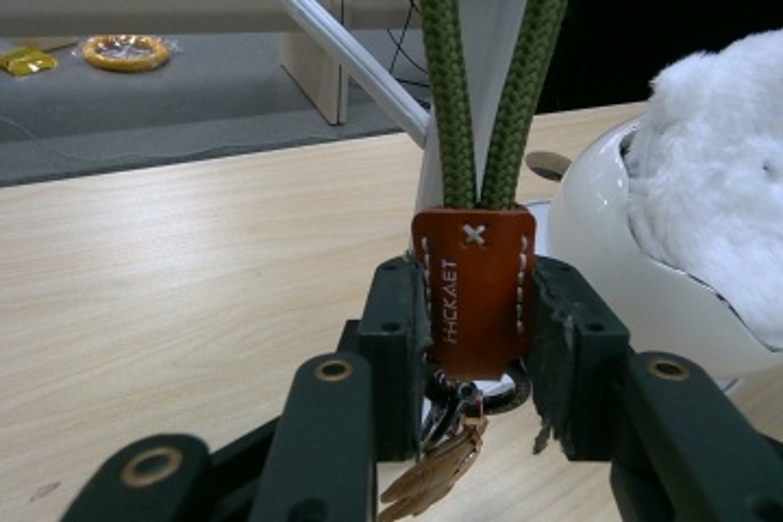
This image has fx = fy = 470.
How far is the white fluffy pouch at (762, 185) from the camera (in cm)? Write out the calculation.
Actual size: about 12.2 cm
Endpoints: (762, 33), (762, 340)
Apparent size = 340 - 33 = 307 px
Depth = focal length * actual size / apparent size = 470 * 12.2 / 307 = 18.7 cm
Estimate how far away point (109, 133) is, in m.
1.347
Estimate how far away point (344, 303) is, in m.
0.257
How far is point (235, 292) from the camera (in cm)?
25.0
